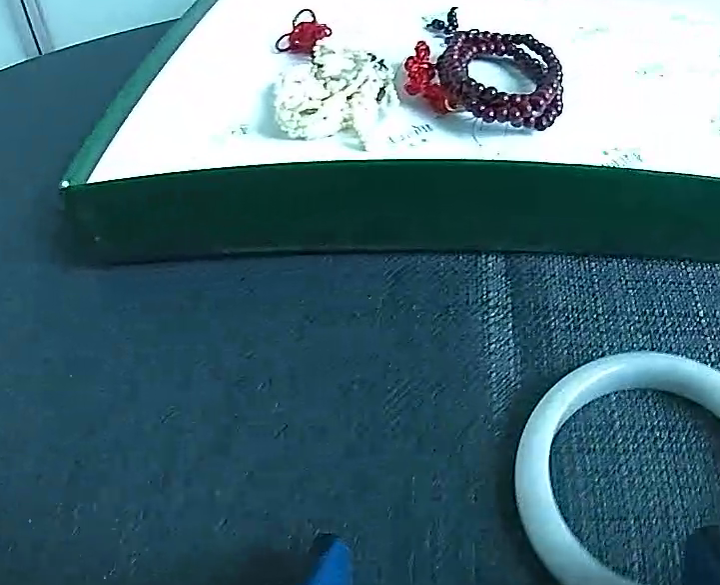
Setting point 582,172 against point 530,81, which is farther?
point 530,81

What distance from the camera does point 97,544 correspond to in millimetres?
140

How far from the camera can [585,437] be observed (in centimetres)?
13.9

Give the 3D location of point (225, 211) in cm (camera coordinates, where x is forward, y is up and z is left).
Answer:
(18.0, 2.4, 4.1)

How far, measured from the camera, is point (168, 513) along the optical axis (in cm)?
14.3

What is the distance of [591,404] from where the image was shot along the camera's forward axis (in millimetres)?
145

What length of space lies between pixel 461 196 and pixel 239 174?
0.06 meters

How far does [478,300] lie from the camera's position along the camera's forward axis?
17.1 centimetres

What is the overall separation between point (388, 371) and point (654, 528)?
0.256ft

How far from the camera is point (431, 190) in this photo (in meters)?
0.17

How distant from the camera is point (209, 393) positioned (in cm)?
16.4

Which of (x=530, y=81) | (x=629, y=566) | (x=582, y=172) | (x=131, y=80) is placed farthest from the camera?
(x=530, y=81)

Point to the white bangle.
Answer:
[652,440]

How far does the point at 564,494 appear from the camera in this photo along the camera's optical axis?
0.428 feet

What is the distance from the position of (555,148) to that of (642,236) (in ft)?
0.19

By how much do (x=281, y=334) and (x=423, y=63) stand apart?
0.13 m

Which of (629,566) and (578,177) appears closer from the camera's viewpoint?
(629,566)

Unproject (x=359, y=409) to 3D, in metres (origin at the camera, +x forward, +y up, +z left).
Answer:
(0.154, -0.029, 0.001)
